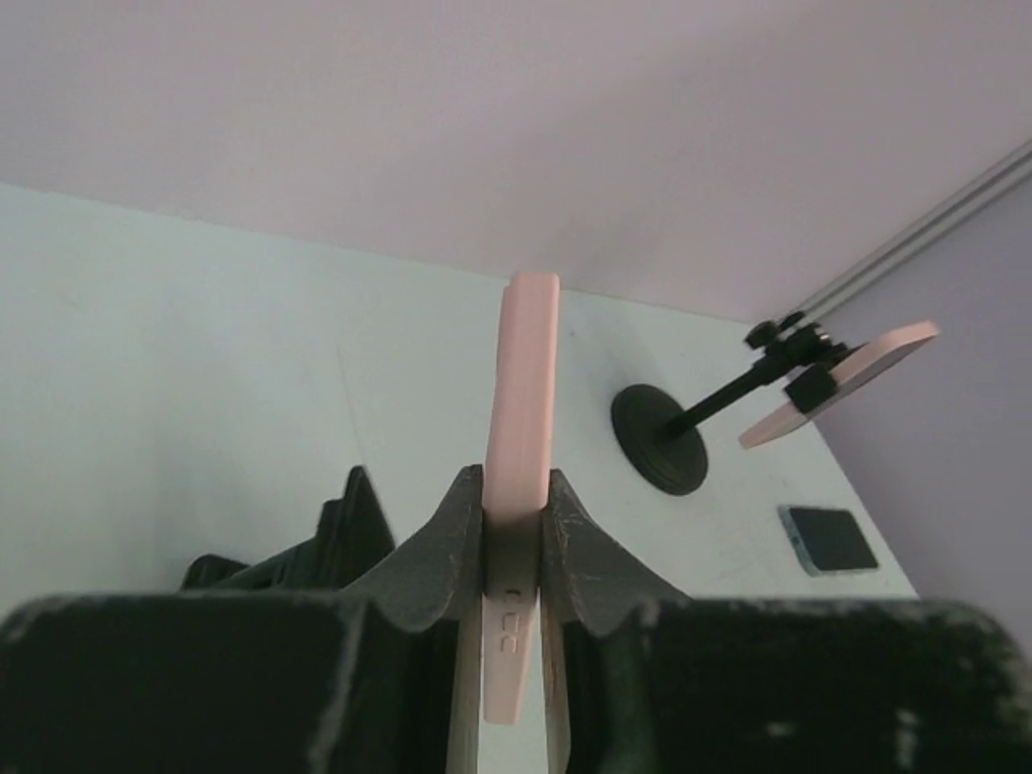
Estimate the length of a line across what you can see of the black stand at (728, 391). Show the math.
Physical span ≈ 18.6 cm
Endpoints: (629, 460), (822, 328)
Span in the image = √((822 − 629)² + (460 − 328)²) = 234 px
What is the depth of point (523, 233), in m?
0.532
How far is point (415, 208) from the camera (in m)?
0.462
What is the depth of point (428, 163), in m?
0.430
